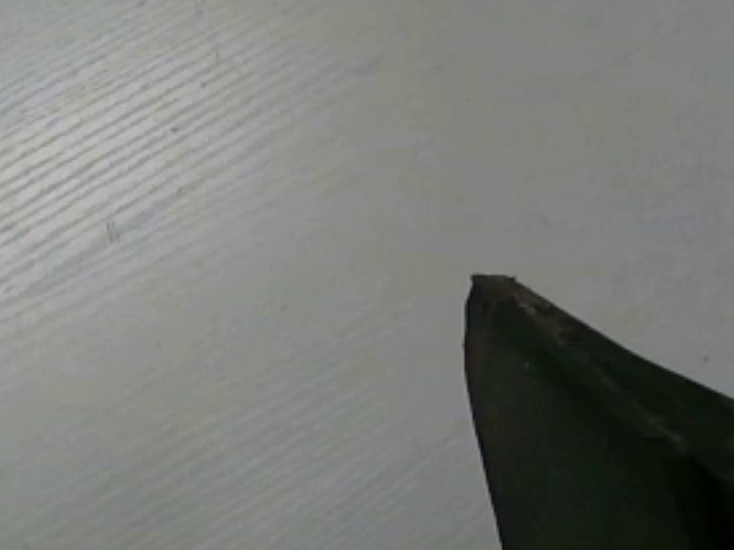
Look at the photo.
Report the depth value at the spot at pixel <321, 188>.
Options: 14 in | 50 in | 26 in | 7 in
14 in
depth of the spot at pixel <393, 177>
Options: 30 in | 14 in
14 in
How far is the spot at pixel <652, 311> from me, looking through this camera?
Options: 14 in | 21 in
14 in
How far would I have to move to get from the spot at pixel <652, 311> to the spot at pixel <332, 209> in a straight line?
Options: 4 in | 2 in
4 in
